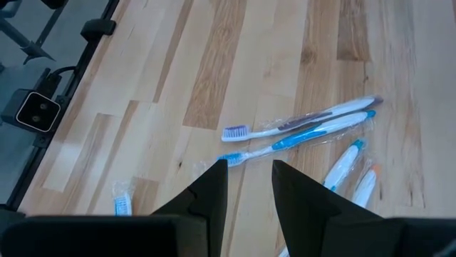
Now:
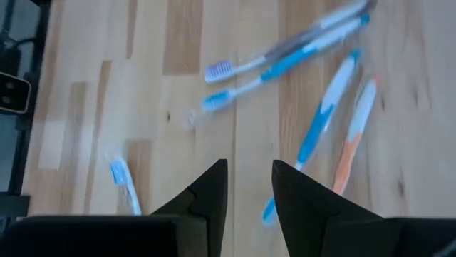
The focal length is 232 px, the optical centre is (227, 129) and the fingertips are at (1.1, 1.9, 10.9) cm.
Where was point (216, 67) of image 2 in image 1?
[233, 128]
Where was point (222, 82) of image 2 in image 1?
[237, 143]
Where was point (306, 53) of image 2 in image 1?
[316, 133]
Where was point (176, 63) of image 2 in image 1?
[197, 116]
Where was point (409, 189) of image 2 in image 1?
out of view
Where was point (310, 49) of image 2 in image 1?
[320, 131]
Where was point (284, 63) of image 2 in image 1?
[295, 138]
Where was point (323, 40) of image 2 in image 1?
[332, 125]
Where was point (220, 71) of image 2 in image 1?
[236, 132]
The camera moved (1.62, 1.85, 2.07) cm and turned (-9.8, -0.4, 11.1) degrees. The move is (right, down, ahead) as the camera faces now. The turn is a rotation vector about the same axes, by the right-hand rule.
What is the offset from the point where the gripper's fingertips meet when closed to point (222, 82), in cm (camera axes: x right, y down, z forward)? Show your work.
Match in image 1: (237, 143)
Lens distortion: small
Corrected for the turn = (237, 143) rotated by (9.8, 0.4, -11.1) degrees = (237, 101)
Disparity in y = 101 - 82 = 19 px
Pixels from centre = 101 - 129 = -28 px
Depth = (focal length * move down - pixels from centre * move ahead) / disparity = (232 * 1.85 - (-28) * 2.07) / 19 = (429.2 - (-57.96)) / 19 = 487.16 / 19 = 25.6 cm
Right of the camera = (x - centre x) * depth / focal length = (222 - 227) * 25.6 / 232 = -0.6 cm
Down from the camera = (y - centre y) * depth / focal length = (82 - 129) * 25.6 / 232 = -5.2 cm
From the fingertips = (right, down, depth) - fingertips = (-0.6, -5.2, 25.6) - (1.1, 1.9, 10.9) = (-1.7, -7.1, 14.7) cm
Would closing now pinch that exact spot? no
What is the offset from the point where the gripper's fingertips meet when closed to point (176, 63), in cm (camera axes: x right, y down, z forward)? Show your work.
Match in image 1: (197, 116)
Lens distortion: small
Corrected for the turn = (197, 116) rotated by (9.8, 0.4, -11.1) degrees = (192, 82)
Disparity in y = 82 - 63 = 19 px
Pixels from centre = 82 - 129 = -47 px
Depth = (focal length * move down - pixels from centre * move ahead) / disparity = (232 * 1.85 - (-47) * 2.07) / 19 = (429.2 - (-97.29)) / 19 = 526.49 / 19 = 27.7 cm
Right of the camera = (x - centre x) * depth / focal length = (176 - 227) * 27.7 / 232 = -6.1 cm
Down from the camera = (y - centre y) * depth / focal length = (63 - 129) * 27.7 / 232 = -7.9 cm
From the fingertips = (right, down, depth) - fingertips = (-6.1, -7.9, 27.7) - (1.1, 1.9, 10.9) = (-7.2, -9.8, 16.8) cm
Would closing now pinch that exact spot? no
